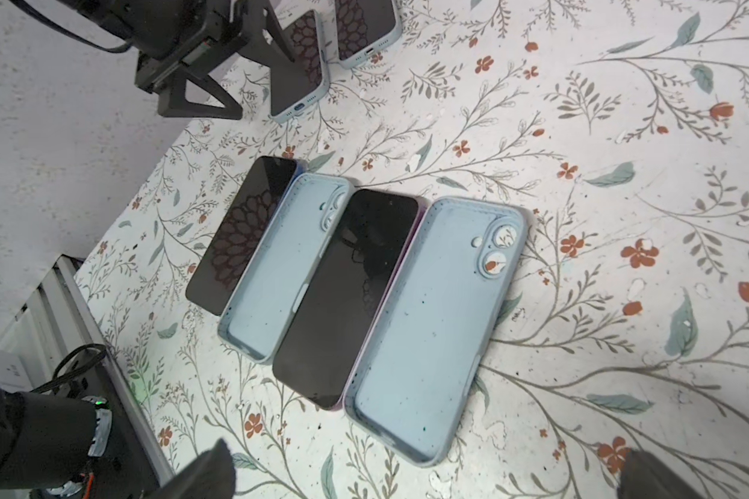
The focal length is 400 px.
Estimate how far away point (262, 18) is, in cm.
33.4
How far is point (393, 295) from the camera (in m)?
0.277
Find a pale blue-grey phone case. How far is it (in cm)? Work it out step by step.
Pixel: (415, 371)
Edges: (388, 445), (478, 201)
Size in the image = √((478 − 388)² + (445 − 201)²) = 260 px
Real size ≈ 15.4 cm
Depth = focal length × real size ÷ size in the image = 400 × 15.4 ÷ 260 = 23.7 cm
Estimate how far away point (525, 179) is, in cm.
27.0
